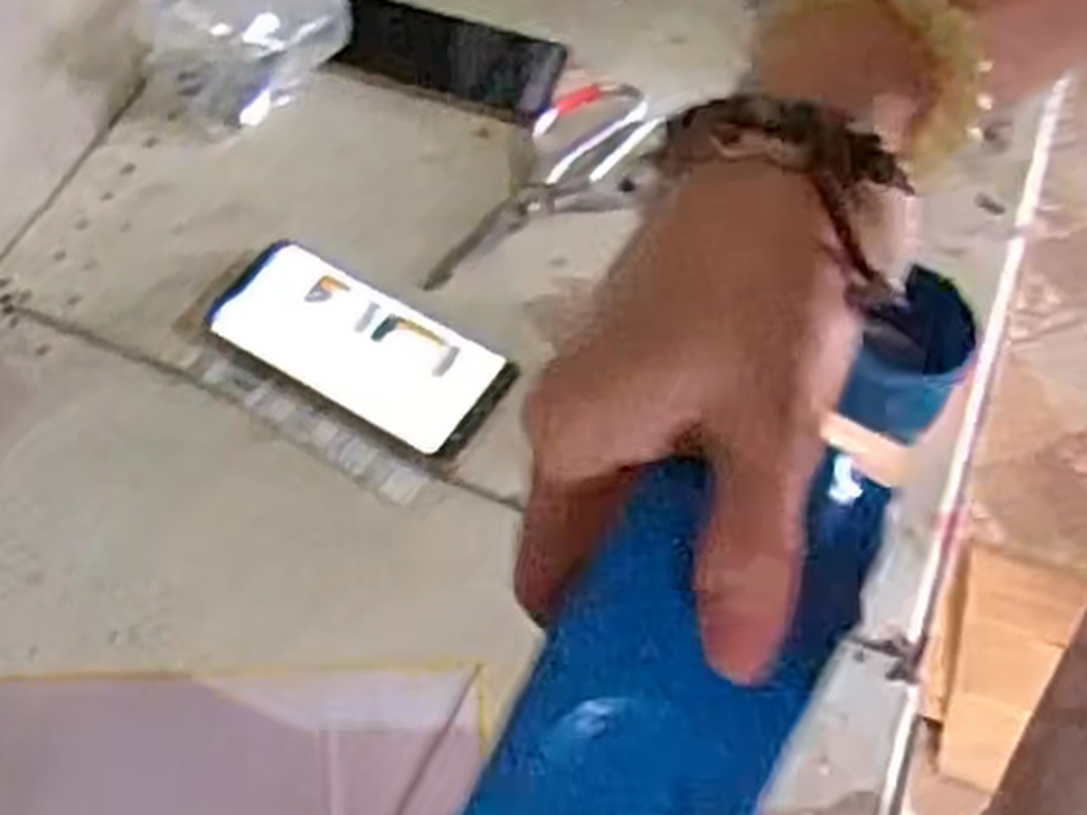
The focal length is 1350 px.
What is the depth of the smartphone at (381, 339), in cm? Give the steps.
Edges: (233, 279), (484, 420)
Physical size across the view ~ 15.3 cm
Size in the image = sqrt((484 - 233)**2 + (420 - 279)**2) = 288 px
Depth = focal length * physical size / size in the image = 1350 * 15.3 / 288 = 71.7 cm
